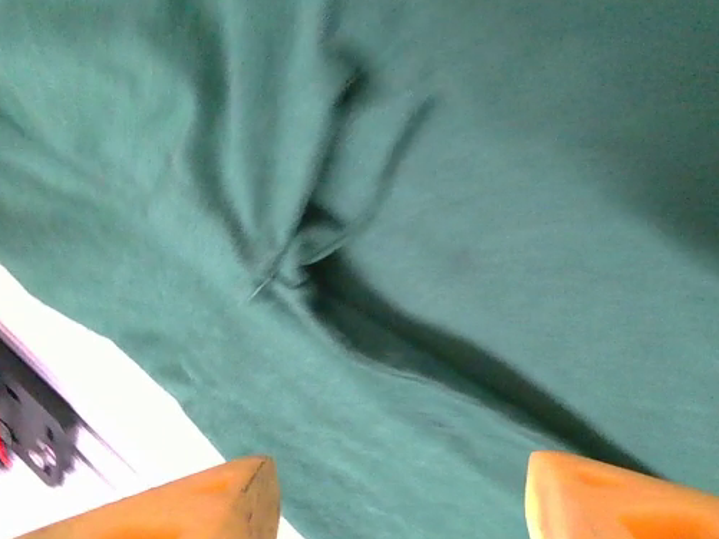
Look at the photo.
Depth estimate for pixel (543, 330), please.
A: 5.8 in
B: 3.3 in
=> A
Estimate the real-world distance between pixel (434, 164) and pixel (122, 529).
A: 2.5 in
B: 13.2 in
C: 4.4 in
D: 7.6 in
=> C
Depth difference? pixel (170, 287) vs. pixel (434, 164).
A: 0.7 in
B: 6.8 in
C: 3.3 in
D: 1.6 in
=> C
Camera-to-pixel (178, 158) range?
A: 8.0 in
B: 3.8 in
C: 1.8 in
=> A
